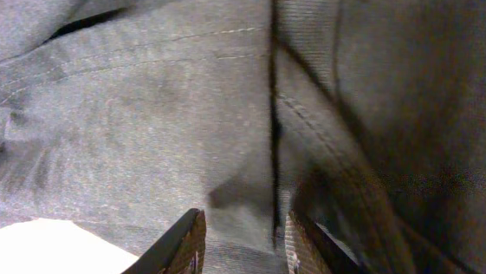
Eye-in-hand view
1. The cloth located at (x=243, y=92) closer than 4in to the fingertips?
yep
